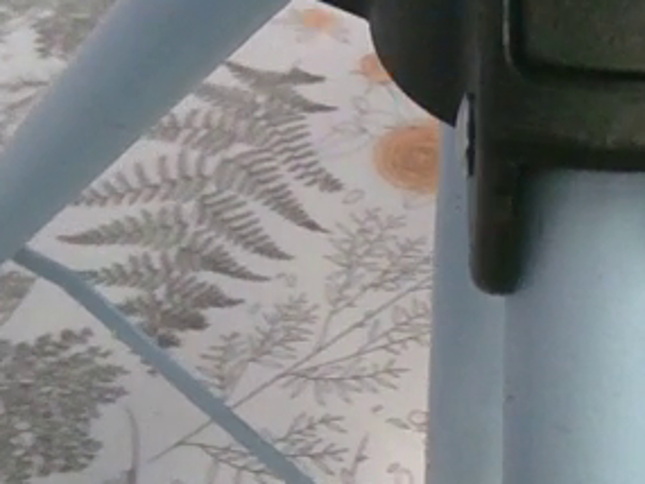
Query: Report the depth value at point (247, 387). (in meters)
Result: That's 0.344m.
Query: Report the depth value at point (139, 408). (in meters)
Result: That's 0.342m.
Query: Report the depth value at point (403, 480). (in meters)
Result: That's 0.317m.
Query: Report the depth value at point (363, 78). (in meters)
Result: That's 0.438m.
